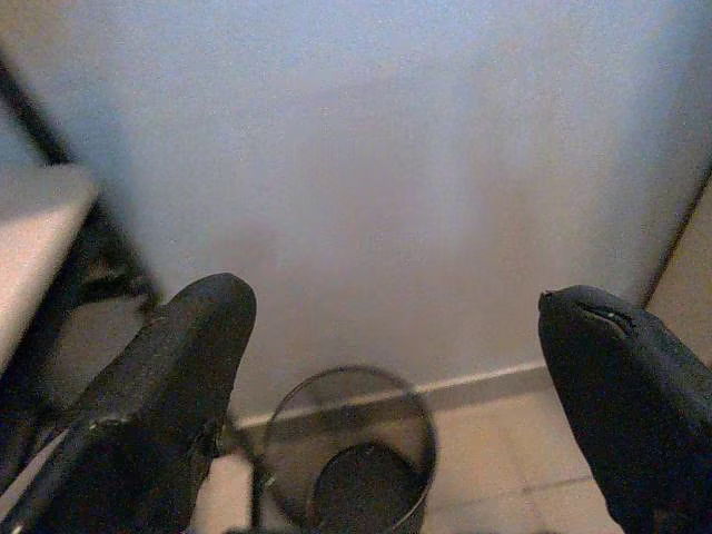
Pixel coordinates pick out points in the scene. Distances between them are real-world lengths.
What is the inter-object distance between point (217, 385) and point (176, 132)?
452 mm

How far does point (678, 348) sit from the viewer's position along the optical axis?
7.0cm

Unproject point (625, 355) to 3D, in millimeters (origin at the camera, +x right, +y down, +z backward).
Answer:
(42, 14, -70)

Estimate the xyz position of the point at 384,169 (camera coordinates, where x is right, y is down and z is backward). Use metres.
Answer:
(0.029, -0.113, -0.530)

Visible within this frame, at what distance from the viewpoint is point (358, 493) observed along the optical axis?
2.712ft

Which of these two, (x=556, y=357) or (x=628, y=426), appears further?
(x=556, y=357)

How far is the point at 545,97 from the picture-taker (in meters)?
0.50

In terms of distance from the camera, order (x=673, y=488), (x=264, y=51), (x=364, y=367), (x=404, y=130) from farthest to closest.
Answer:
(x=364, y=367), (x=404, y=130), (x=264, y=51), (x=673, y=488)

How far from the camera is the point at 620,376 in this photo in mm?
72

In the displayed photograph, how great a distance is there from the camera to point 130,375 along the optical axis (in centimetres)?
6.3

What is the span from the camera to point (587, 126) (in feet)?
1.73

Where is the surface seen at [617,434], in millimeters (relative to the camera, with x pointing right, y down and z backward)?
(42, 27, -73)

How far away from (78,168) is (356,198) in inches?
11.44

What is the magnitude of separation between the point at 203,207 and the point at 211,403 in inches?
19.27

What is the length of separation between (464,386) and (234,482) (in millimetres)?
468

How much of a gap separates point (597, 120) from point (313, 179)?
0.34 meters

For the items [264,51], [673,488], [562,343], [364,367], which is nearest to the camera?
[673,488]

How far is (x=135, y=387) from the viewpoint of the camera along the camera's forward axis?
0.06 m

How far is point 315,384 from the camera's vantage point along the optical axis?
796mm

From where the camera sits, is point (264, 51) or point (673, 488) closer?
point (673, 488)

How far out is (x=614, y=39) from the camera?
46.5 cm

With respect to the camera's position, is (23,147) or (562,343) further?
(23,147)

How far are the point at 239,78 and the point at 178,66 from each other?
0.06 m
